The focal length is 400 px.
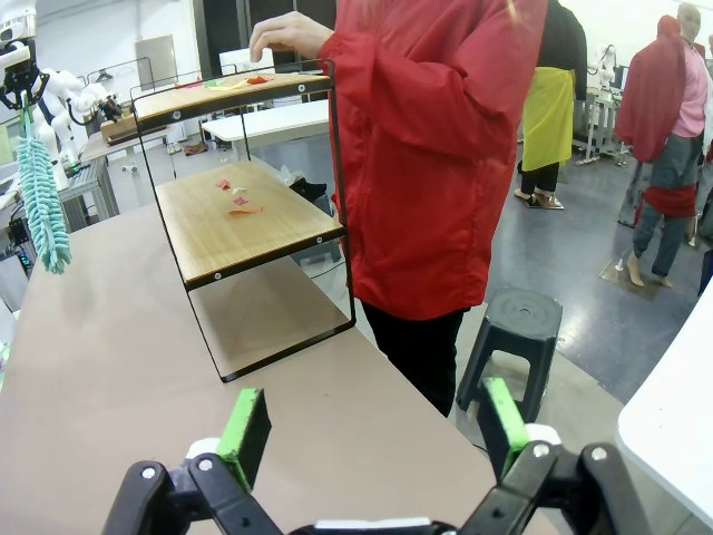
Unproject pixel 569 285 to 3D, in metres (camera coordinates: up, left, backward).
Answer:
(-0.044, -1.102, -1.893)

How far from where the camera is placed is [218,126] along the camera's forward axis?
2001mm

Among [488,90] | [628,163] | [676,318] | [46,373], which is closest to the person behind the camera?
[488,90]

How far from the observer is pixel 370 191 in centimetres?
60.5

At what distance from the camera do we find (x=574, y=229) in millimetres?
2412

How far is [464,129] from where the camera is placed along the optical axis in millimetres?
461

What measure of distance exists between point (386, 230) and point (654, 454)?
1.638 ft

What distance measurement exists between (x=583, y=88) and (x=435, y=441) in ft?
9.598

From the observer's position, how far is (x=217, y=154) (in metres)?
4.616

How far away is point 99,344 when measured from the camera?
0.568 m

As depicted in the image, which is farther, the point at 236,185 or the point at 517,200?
the point at 517,200

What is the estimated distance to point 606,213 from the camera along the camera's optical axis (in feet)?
8.524

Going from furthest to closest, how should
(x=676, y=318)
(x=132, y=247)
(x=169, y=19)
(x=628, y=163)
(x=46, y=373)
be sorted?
(x=169, y=19), (x=628, y=163), (x=676, y=318), (x=132, y=247), (x=46, y=373)

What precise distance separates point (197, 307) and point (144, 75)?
6.143 meters

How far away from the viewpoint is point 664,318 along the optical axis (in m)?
1.591

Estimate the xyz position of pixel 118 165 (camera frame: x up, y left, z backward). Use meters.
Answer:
(1.182, 2.531, -3.605)

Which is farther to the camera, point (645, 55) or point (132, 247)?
point (645, 55)

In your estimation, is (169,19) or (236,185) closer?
(236,185)

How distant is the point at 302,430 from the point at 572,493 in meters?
0.388

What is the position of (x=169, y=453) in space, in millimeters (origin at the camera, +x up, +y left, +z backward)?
(-207, 222, -406)

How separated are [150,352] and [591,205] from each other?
312.3 centimetres

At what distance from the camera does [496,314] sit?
1.229 metres

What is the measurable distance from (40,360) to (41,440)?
0.640 ft
